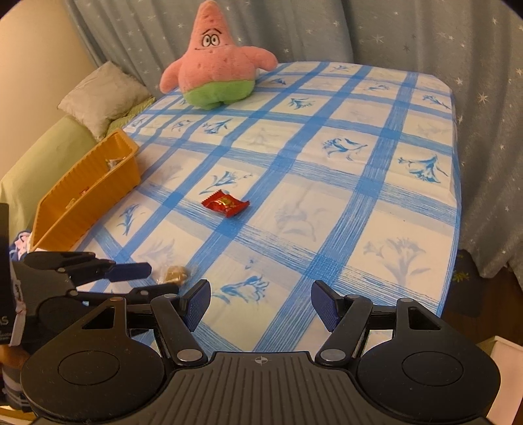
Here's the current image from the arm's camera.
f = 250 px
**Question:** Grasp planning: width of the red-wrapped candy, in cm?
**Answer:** 2.5 cm.

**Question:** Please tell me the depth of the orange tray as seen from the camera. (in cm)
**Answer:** 30.6 cm.

